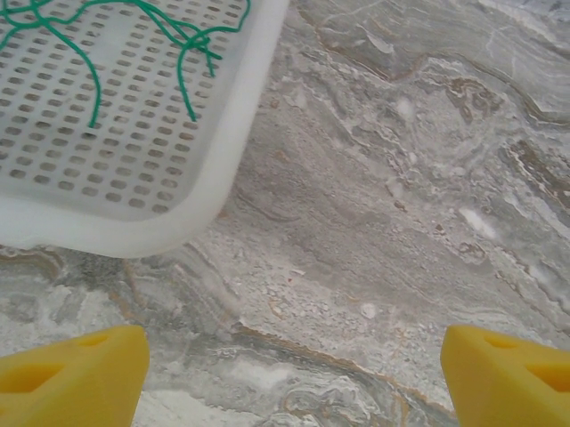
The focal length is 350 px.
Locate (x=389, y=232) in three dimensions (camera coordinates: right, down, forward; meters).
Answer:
(0.073, 0.014, 0.256)

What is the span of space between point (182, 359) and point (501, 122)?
0.318m

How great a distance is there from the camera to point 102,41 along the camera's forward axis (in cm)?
26.8

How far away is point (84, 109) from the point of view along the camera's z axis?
247 millimetres

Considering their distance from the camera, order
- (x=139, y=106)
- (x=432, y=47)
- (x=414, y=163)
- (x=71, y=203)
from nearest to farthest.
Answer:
(x=71, y=203) < (x=139, y=106) < (x=414, y=163) < (x=432, y=47)

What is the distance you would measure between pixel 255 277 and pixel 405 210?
4.85 inches

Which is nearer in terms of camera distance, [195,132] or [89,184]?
[89,184]

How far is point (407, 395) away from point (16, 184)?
0.289 m

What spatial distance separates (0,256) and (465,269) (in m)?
0.311

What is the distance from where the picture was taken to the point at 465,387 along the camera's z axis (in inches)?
3.26

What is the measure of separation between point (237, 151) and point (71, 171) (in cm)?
15.3

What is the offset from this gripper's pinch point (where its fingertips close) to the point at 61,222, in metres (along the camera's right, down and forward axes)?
(-0.083, -0.032, 0.032)

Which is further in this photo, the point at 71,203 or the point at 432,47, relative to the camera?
the point at 432,47

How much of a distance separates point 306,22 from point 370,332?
0.266 meters

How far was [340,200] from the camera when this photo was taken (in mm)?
258

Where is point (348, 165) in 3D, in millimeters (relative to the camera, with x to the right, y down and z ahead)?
(46, -38, 269)

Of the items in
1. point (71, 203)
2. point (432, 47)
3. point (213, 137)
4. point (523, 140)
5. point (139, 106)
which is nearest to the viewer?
point (213, 137)

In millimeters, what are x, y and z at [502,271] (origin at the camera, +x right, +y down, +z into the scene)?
(159, 43, 258)

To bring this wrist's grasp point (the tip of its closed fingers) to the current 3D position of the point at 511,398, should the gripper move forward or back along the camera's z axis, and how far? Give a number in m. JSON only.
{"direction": "back", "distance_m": 0.027}

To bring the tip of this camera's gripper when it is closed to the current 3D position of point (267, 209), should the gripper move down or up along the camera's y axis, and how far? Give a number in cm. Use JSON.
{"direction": "up", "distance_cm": 3.8}

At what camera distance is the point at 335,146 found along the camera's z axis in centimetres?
27.3

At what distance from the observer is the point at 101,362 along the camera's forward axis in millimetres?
74

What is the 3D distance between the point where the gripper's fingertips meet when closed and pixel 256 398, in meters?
0.140

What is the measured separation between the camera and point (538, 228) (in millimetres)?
274

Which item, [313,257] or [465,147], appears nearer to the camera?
[313,257]

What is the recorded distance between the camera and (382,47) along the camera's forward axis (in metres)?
0.314

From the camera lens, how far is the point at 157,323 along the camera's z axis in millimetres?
214
